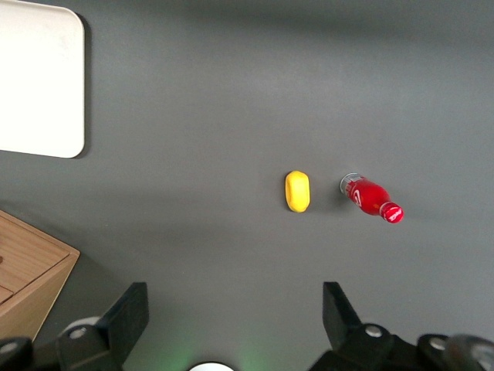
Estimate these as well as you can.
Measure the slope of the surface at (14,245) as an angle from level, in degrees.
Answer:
89°
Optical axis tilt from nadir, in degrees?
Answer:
13°
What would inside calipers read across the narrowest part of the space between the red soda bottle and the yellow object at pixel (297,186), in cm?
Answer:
7 cm
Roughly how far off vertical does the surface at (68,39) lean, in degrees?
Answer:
90°
